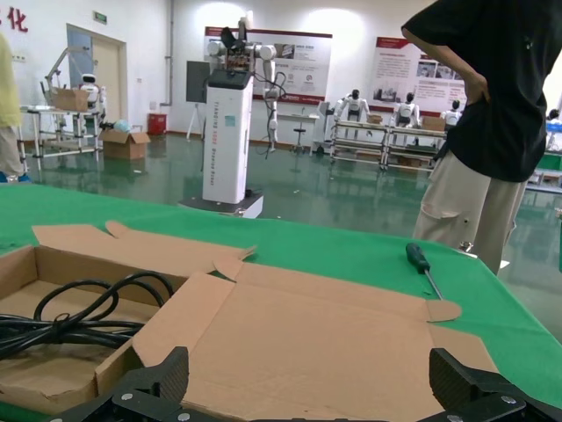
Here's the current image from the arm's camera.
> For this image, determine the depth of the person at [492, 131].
112.3 cm or so.
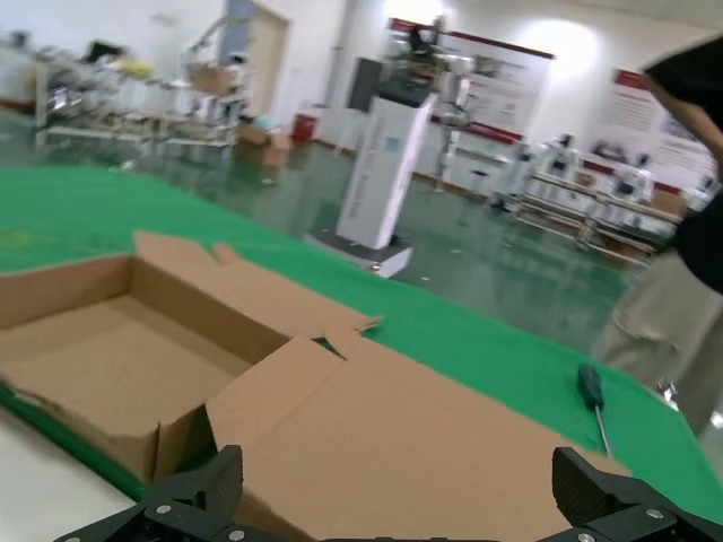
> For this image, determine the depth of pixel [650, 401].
66.0 cm or so.
